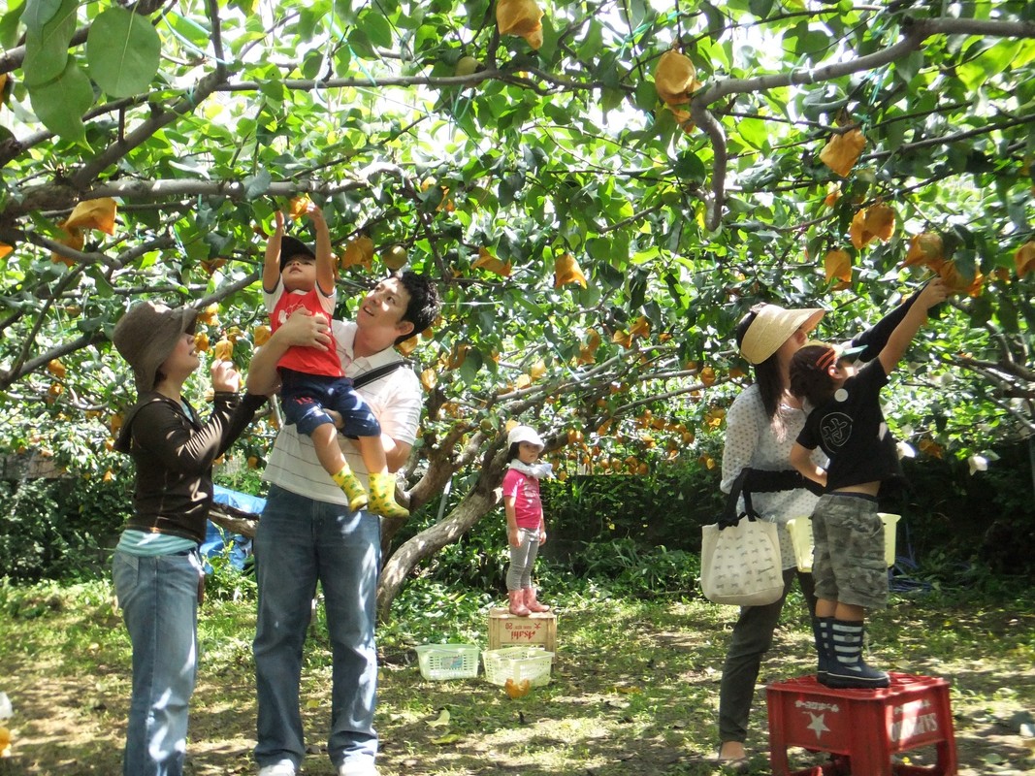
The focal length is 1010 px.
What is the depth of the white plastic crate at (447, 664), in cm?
489.8
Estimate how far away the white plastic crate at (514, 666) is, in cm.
466.0
